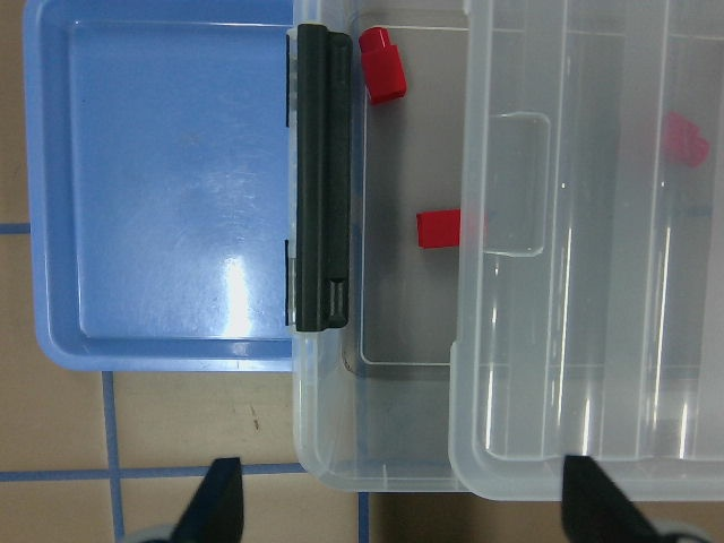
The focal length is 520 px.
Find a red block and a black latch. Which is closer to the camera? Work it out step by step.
Red block: pixel (385, 65), depth ≈ 43.6 cm
Black latch: pixel (318, 182), depth ≈ 30.9 cm
Depths: 30.9 < 43.6
Answer: black latch
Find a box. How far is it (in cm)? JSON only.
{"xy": [327, 446], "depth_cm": 33.6}
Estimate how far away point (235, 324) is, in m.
0.49
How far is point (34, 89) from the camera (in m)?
0.44
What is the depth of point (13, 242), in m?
0.48
